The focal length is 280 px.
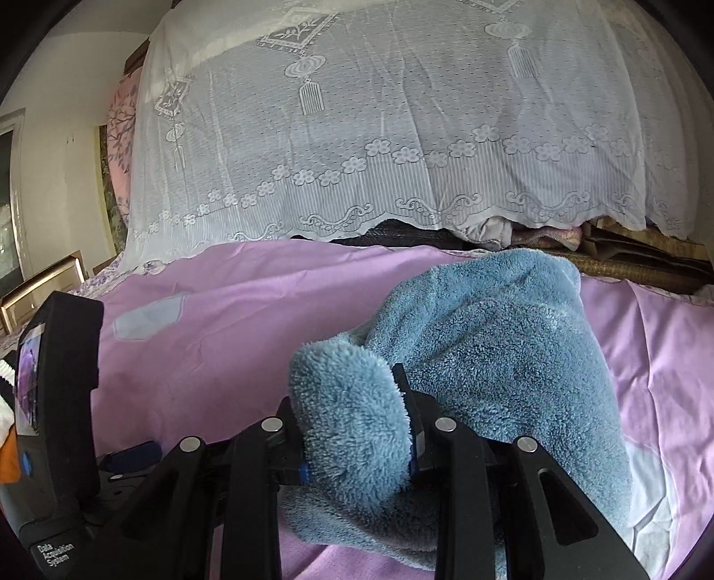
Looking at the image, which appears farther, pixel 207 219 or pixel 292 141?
pixel 207 219

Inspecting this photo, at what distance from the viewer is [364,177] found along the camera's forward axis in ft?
1.722

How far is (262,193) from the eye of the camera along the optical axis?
598 millimetres

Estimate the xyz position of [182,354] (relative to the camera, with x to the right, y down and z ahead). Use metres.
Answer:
(-0.195, 0.057, 0.252)

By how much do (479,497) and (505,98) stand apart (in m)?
0.562

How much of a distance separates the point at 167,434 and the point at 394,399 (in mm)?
203

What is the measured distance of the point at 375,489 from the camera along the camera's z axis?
6.9 centimetres

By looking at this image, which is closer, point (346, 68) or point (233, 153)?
point (346, 68)

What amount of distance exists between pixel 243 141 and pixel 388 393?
2.266ft

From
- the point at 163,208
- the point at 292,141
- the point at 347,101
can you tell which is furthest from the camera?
the point at 163,208

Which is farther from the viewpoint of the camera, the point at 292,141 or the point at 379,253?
the point at 292,141

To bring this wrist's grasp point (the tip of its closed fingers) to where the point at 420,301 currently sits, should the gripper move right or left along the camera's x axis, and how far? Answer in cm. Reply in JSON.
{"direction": "right", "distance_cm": 2.7}

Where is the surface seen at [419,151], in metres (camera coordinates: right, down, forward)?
(0.117, -0.296, 0.468)

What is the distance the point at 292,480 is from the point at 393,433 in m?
0.033

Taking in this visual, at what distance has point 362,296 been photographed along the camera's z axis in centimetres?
36.4

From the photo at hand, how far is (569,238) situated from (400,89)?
443 millimetres

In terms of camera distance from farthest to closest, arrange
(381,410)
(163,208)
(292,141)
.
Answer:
(163,208) → (292,141) → (381,410)

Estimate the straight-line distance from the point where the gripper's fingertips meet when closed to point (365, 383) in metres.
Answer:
0.051

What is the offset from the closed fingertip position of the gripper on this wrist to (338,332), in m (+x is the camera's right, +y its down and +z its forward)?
(-0.025, -0.004, 0.174)

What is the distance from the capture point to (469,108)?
0.383m

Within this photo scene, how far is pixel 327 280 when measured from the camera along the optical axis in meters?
0.390

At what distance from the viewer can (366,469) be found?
0.226ft

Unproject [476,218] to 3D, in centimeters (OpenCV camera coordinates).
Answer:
(22.3, -15.9, 46.9)

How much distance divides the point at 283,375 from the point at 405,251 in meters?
0.286

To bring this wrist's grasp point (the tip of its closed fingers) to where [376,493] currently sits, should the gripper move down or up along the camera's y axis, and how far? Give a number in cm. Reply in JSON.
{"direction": "down", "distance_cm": 2.2}

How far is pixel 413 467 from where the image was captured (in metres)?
0.068

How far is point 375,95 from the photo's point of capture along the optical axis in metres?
0.434
